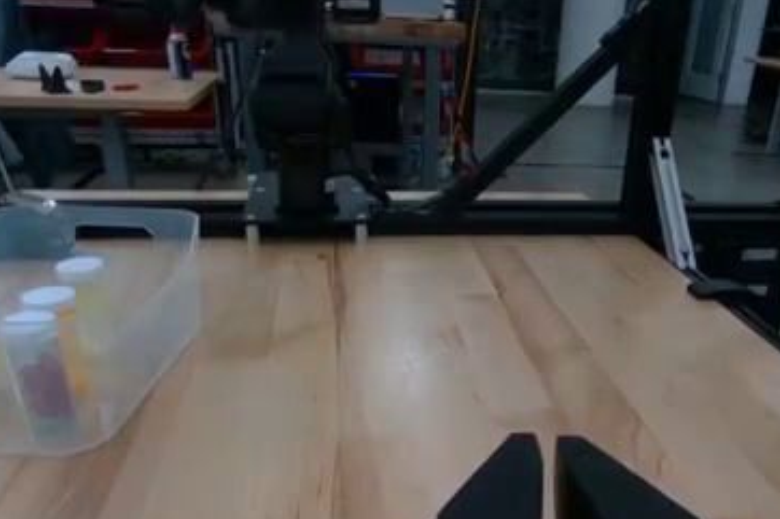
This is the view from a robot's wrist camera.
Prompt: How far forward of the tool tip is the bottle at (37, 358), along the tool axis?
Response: approximately 23.6 cm

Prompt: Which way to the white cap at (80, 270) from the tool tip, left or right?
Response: left

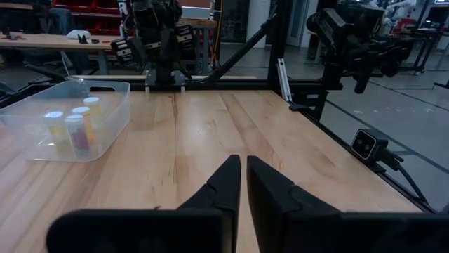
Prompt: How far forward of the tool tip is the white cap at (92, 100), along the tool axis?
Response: approximately 32.9 cm

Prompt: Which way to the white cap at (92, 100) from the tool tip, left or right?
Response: left

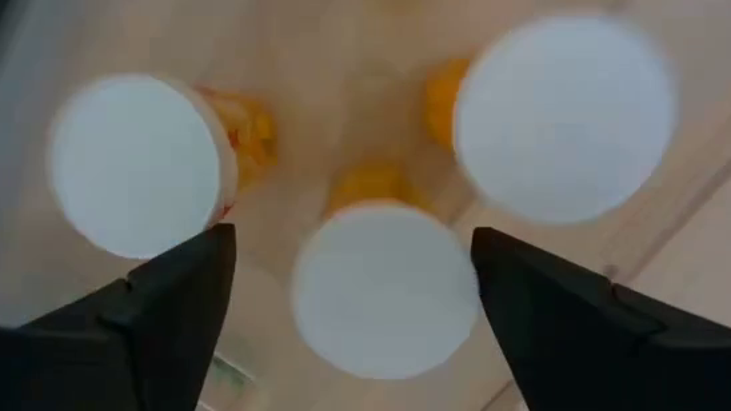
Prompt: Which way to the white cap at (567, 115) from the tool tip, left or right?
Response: right

